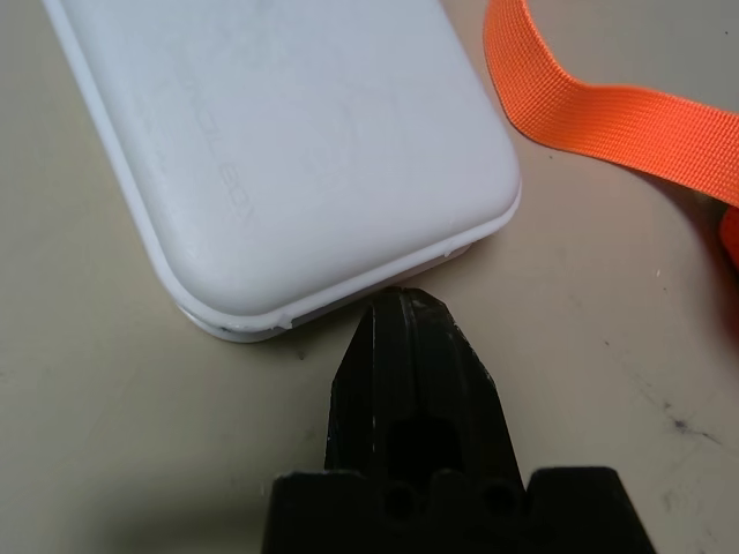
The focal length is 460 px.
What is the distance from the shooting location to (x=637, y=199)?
15.3 centimetres

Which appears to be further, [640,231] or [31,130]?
[640,231]

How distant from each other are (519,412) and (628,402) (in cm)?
3.7

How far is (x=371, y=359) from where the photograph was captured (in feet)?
0.282

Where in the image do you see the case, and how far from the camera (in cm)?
(288, 151), 9.8 cm

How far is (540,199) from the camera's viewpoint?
143 millimetres

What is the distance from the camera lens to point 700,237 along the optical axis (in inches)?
6.18

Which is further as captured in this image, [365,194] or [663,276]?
[663,276]

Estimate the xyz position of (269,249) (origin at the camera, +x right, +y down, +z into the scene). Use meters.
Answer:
(-0.019, -0.005, 0.091)

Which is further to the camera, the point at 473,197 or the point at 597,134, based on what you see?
the point at 597,134

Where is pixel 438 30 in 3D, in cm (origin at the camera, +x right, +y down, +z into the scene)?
(1.9, -6.3, 11.6)

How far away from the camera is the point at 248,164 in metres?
0.095

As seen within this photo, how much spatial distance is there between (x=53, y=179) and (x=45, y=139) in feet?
0.034

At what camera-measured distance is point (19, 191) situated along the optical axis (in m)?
0.101

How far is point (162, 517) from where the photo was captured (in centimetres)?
9.5

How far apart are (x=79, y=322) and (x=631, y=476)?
14.9 centimetres

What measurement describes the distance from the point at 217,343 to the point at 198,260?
2.6cm

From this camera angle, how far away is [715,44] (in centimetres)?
18.2
